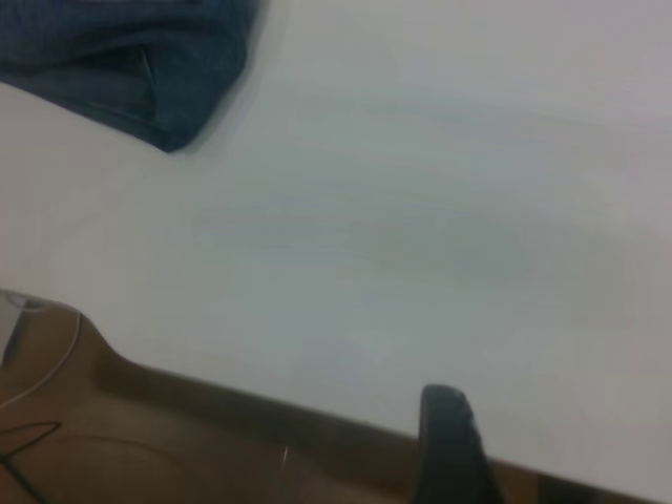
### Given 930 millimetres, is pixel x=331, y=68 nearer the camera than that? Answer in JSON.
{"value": true}

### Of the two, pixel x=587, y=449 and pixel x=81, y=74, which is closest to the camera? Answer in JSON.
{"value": "pixel x=587, y=449"}

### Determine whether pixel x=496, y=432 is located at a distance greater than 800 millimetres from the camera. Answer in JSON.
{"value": false}

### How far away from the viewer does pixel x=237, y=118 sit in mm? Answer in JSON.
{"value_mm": 445}

